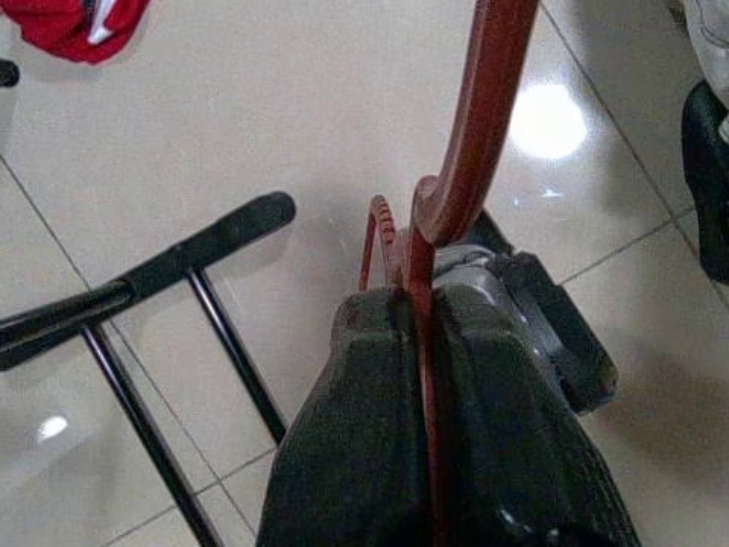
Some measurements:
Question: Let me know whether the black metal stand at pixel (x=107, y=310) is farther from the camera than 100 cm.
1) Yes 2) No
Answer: 2

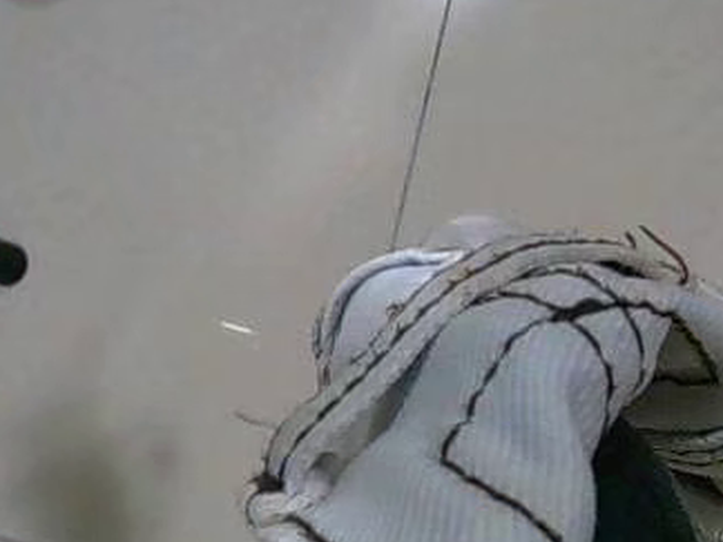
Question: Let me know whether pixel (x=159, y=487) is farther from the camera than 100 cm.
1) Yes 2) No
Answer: 2

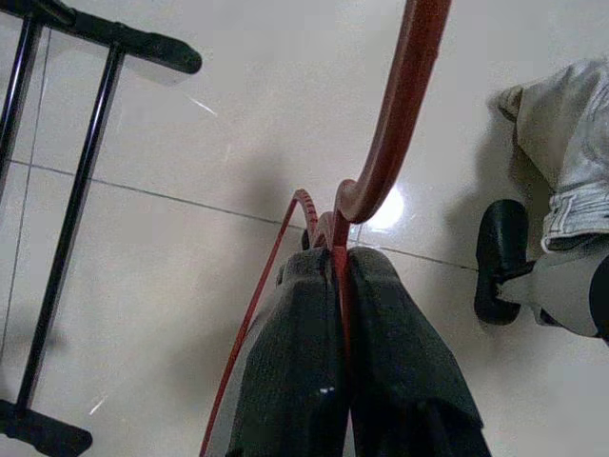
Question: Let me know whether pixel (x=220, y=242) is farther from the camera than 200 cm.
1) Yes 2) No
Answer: 2

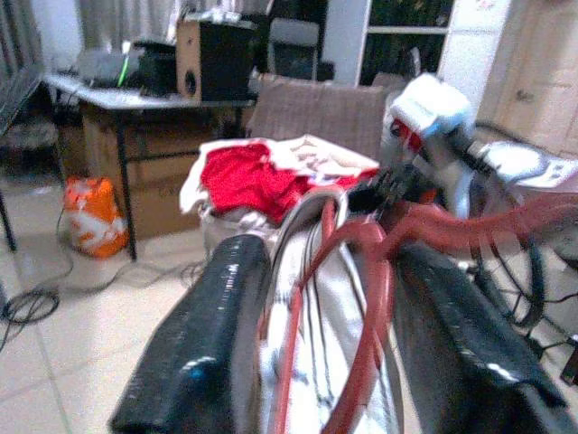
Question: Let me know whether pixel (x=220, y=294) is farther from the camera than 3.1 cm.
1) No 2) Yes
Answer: 2

